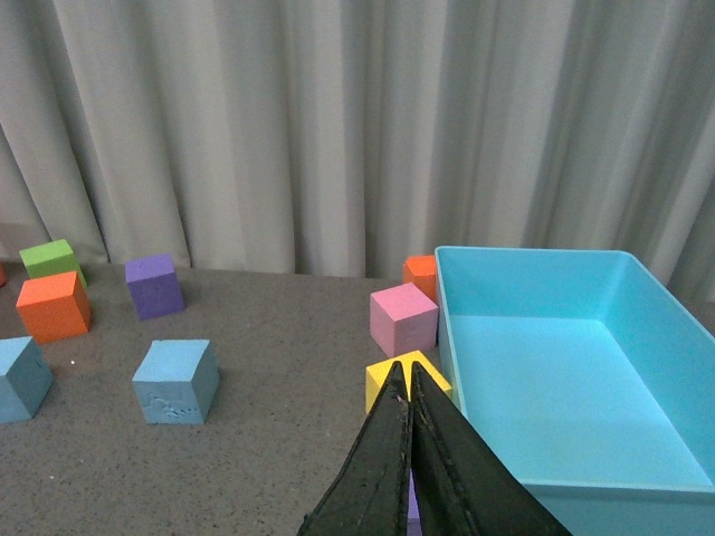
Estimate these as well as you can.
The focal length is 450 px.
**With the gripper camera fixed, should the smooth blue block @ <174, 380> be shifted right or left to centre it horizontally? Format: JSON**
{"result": "right"}

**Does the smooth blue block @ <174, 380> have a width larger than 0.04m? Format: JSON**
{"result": true}

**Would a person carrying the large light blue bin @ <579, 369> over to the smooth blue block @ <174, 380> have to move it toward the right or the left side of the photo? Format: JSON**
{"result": "left"}

